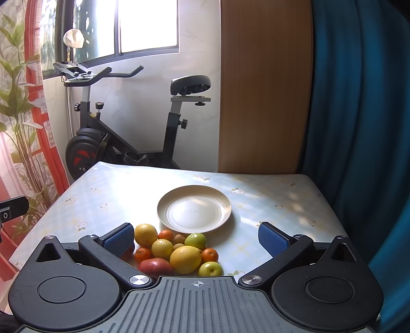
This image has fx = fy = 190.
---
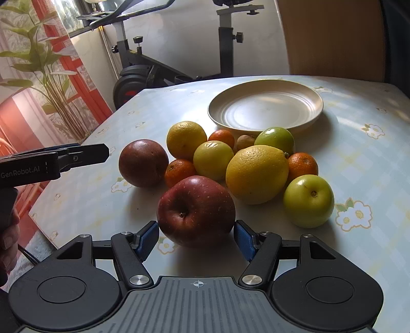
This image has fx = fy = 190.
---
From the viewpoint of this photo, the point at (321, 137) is 22.2 centimeters away.
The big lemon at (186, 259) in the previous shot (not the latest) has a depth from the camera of 34.0 centimeters.
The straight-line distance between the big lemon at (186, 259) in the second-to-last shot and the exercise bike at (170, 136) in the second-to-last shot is 79.1 centimeters.
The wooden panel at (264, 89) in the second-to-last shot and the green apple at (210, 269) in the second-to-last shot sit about 54.9 centimeters from each other.
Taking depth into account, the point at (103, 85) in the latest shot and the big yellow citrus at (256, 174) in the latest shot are 139.9 centimeters apart.
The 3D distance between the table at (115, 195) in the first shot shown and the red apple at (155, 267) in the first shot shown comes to 35.5 centimeters.
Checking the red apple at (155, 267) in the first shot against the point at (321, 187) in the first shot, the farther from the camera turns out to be the point at (321, 187) in the first shot.
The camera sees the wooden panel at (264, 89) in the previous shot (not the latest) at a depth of 55.4 centimeters.
